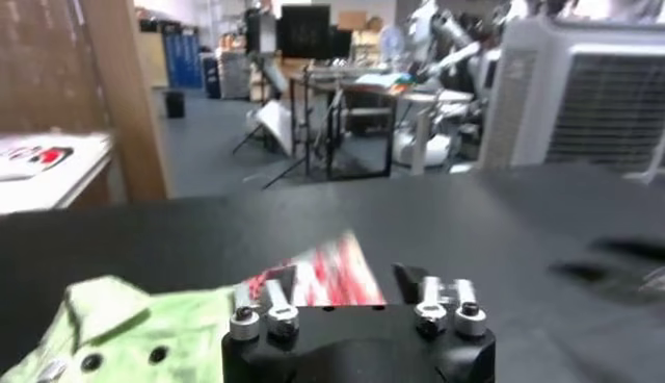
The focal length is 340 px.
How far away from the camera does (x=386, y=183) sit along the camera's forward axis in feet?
2.212

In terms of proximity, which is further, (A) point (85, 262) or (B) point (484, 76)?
(B) point (484, 76)

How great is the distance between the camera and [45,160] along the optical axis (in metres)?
0.719

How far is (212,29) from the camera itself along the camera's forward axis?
6847 millimetres

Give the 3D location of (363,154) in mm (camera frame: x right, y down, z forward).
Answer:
(301, -382, 3419)

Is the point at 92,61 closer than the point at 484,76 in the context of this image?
Yes

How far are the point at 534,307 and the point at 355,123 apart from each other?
3.974 meters

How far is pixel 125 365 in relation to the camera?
24.8 centimetres

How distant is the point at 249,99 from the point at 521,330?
627.6 centimetres

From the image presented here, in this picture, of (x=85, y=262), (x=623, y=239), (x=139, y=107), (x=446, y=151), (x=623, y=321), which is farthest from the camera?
(x=446, y=151)

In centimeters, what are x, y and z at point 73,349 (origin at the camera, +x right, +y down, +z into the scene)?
(-20.2, 12.1, 26.3)

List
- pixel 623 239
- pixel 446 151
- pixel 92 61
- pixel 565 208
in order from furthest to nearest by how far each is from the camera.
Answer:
pixel 446 151, pixel 92 61, pixel 565 208, pixel 623 239

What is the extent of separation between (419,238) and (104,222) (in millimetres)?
473

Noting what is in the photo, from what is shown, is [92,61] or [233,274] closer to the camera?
[233,274]

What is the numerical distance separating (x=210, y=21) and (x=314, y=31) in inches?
227.00

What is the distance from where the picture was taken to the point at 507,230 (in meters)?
0.525

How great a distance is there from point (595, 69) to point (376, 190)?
3.523 feet

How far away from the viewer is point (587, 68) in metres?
1.172

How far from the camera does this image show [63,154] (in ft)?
2.511

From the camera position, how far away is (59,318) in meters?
0.301

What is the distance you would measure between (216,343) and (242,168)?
9.430 ft

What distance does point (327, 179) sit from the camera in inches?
98.64

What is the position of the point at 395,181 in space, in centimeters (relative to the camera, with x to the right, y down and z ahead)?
(12.5, -2.3, 68.7)
